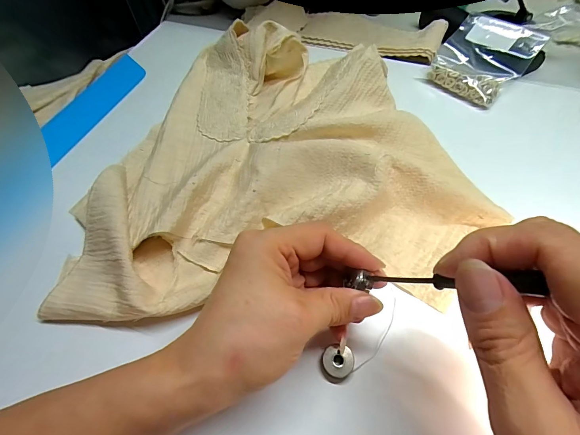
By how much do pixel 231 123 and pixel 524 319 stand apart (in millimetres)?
285

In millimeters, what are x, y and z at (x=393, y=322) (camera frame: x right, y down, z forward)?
(73, 75, 219)

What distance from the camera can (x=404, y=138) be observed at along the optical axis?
0.951 feet

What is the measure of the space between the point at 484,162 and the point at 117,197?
0.34m

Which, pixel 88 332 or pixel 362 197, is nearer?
pixel 362 197

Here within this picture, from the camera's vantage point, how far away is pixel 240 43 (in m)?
0.36

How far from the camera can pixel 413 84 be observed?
1.164ft

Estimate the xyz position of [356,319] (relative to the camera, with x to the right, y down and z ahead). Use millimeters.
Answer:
(40, 62, 188)

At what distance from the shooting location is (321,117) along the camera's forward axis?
28.6cm

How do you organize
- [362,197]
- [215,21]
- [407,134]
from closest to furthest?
1. [362,197]
2. [407,134]
3. [215,21]

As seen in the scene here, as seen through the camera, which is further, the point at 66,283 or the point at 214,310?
the point at 66,283

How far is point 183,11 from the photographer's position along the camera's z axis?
48.4 centimetres

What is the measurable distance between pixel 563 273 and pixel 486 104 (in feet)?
0.93

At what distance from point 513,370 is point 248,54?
37.4cm

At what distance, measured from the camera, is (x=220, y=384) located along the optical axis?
0.478 ft

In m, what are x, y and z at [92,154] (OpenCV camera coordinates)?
(-0.244, -0.078, 0.381)

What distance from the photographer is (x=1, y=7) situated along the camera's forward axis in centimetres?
58.5

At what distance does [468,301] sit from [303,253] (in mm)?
88

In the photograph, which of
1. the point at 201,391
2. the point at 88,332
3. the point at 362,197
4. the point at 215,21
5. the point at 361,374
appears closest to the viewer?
the point at 201,391

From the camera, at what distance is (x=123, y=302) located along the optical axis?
0.22 metres

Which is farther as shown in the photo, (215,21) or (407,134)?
(215,21)

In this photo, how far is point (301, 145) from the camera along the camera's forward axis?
26.0 cm
